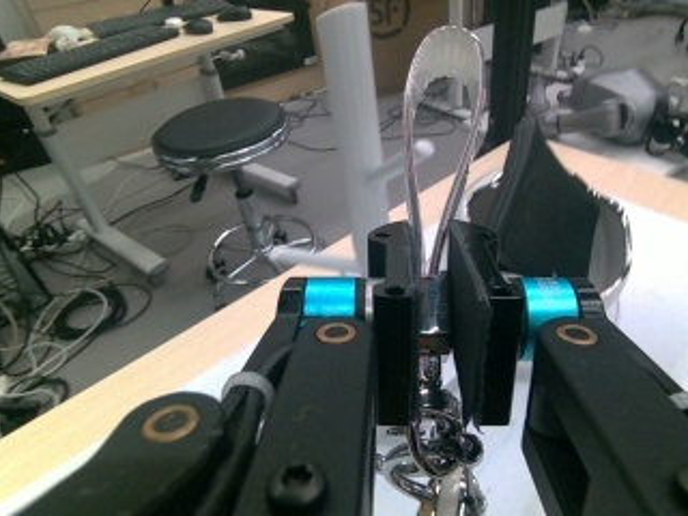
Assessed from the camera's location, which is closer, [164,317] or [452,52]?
[452,52]

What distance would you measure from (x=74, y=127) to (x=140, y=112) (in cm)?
21.6

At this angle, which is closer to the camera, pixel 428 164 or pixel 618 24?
pixel 428 164

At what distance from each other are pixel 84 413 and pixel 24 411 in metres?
1.00

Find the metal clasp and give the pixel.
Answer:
(437, 437)

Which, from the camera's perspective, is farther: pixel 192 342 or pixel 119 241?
pixel 119 241

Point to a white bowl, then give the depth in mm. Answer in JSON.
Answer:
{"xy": [611, 252], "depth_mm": 323}

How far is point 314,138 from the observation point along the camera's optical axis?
85.38 inches

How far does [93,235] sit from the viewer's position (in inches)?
64.16

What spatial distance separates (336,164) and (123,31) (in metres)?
0.86

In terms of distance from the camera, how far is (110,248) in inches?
61.98

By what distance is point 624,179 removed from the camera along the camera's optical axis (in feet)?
1.77

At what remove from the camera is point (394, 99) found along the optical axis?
94.14 inches

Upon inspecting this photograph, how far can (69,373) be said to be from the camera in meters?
1.26

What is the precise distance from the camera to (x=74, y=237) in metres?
1.70

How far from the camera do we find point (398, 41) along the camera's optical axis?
2375mm

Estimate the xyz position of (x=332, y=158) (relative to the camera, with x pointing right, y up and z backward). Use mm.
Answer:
(-45, 425, -1998)

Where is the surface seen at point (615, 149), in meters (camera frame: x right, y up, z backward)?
(1.028, 0.411, -1.668)

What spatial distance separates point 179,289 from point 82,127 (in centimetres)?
63.2
